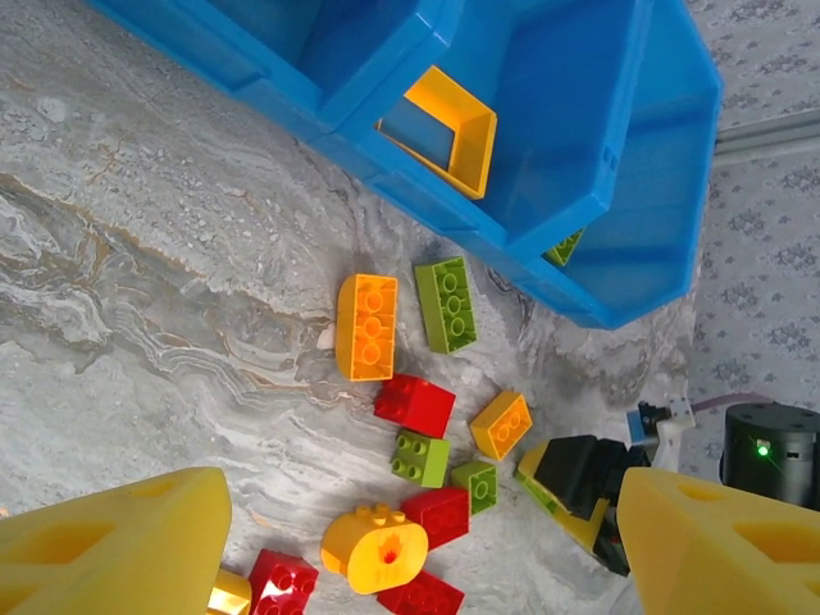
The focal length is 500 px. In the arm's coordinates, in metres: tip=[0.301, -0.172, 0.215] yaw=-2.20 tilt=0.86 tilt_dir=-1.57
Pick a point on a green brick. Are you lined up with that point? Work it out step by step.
Green brick: pixel (442, 282)
Going straight down, the gripper lands at: (140, 385)
Error right in the picture ≈ 0.181 m
Error up in the picture ≈ 0.057 m
Picture right, in the arm's axes = (cos(yaw), sin(yaw)) = (cos(-2.20), sin(-2.20)) = (-0.589, -0.808)
Picture up, in the arm's axes = (-sin(yaw), cos(yaw)) = (0.808, -0.589)
Move = error right · picture right + error up · picture up = 0.181 · (-0.589, -0.808) + 0.057 · (0.808, -0.589) = (-0.061, -0.180) m
Goal = tip + move = (0.301, -0.172) + (-0.061, -0.180) = (0.240, -0.352) m
Distance to move = √((-0.061)² + (-0.180)²) = 0.190 m
Lined up (within 0.02 m)? 0.190 ≥ 0.02, so no
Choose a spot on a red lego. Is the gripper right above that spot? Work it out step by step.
Red lego: pixel (411, 402)
Going straight down, the gripper lands at: (140, 385)
Error right in the picture ≈ 0.148 m
Error up in the picture ≈ -0.021 m
Picture right, in the arm's axes = (cos(yaw), sin(yaw)) = (cos(-2.20), sin(-2.20)) = (-0.589, -0.808)
Picture up, in the arm's axes = (-sin(yaw), cos(yaw)) = (0.808, -0.589)
Move = error right · picture right + error up · picture up = 0.148 · (-0.589, -0.808) + (-0.021) · (0.808, -0.589) = (-0.104, -0.107) m
Goal = tip + move = (0.301, -0.172) + (-0.104, -0.107) = (0.197, -0.279) m
Distance to move = √((-0.104)² + (-0.107)²) = 0.149 m
Lined up (within 0.02 m)? 0.149 ≥ 0.02, so no
